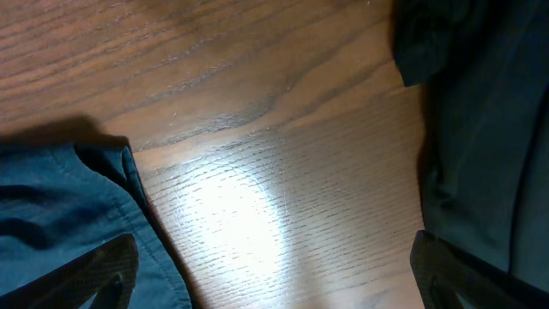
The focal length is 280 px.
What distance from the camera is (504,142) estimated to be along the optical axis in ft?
0.646

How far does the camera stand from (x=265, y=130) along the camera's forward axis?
19.2 cm

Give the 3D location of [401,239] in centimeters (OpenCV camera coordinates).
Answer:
(11.0, 7.3, 23.5)

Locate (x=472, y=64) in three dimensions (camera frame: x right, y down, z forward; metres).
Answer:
(0.114, -0.051, 0.157)

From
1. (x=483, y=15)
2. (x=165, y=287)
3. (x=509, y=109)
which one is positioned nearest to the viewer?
(x=483, y=15)

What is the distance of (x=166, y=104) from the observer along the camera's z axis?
181 millimetres

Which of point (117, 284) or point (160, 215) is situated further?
point (160, 215)

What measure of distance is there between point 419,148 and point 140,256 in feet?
0.748

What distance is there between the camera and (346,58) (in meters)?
0.179

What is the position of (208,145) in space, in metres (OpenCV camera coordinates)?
(-0.044, -0.005, 0.193)

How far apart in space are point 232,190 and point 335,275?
12.3 cm

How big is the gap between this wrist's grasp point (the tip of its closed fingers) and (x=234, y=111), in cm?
11.3

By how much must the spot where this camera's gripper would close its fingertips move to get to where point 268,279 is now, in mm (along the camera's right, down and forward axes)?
(-3, 74, 145)

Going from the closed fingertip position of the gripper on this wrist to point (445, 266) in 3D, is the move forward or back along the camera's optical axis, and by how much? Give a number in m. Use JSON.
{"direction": "back", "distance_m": 0.021}

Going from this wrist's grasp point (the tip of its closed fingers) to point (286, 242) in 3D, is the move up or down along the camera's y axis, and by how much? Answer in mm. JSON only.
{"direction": "down", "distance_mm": 38}

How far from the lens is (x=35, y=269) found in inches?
8.32

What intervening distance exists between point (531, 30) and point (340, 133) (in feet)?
0.410

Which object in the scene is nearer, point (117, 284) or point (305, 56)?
point (117, 284)

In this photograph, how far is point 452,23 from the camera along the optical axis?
156mm

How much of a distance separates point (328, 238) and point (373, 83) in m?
0.126

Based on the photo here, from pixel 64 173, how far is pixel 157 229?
7.4 cm

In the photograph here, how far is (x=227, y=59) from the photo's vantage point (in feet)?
0.570

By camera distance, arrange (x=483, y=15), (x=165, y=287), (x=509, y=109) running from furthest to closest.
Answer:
(x=165, y=287) → (x=509, y=109) → (x=483, y=15)

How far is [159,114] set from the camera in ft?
0.599

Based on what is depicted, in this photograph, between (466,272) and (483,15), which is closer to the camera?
(466,272)

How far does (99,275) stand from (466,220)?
9.68 inches

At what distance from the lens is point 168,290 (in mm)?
231
